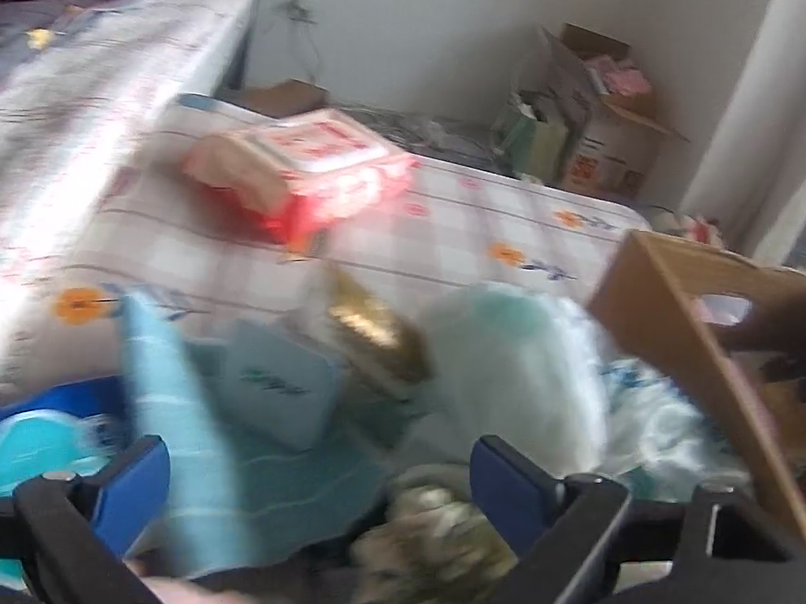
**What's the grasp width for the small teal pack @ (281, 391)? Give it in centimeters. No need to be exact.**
Approx. 6 cm

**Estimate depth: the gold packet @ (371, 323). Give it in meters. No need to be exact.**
Approx. 0.32 m

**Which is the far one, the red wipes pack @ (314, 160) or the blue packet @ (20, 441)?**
The red wipes pack

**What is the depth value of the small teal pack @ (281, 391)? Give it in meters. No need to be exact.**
Approx. 0.32 m

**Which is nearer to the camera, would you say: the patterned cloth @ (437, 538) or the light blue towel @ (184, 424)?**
The patterned cloth

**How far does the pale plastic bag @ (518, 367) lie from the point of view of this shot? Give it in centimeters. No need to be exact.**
Approx. 27 cm

